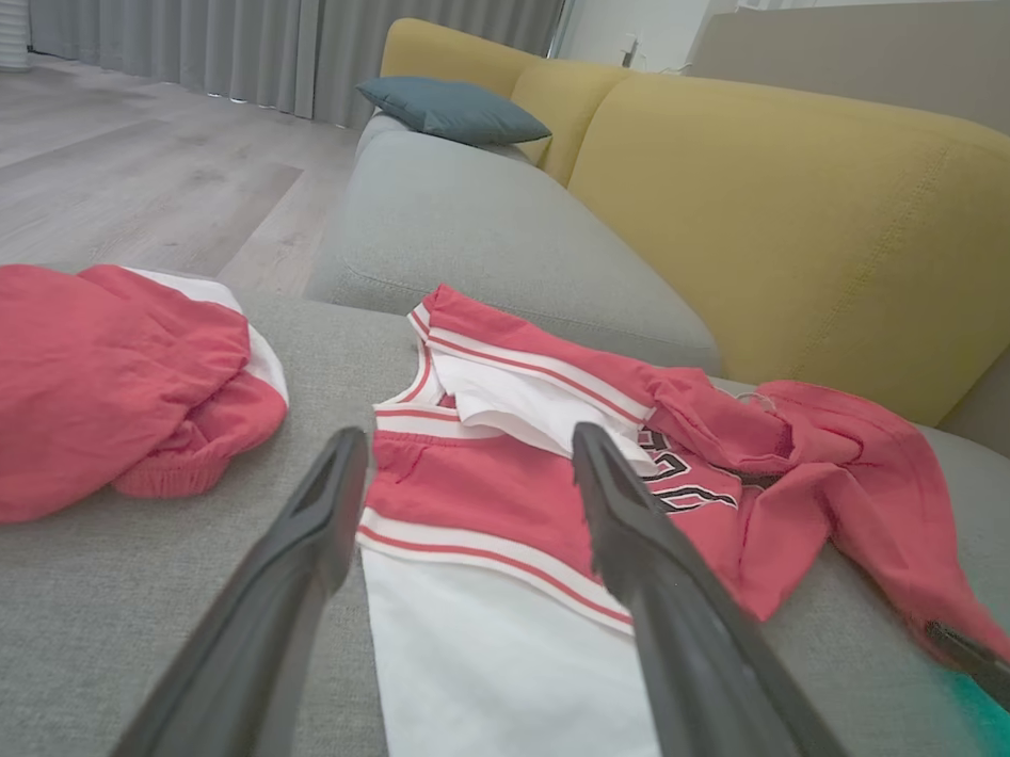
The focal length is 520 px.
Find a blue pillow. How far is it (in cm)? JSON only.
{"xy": [453, 110], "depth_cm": 152.2}
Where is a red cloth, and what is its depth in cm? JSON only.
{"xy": [32, 385], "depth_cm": 18.6}
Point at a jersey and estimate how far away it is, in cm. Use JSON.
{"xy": [786, 467], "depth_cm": 29.9}
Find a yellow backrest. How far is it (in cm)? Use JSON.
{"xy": [852, 225], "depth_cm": 60.3}
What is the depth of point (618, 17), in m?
2.224
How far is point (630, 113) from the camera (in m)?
1.247
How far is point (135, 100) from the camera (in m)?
2.499
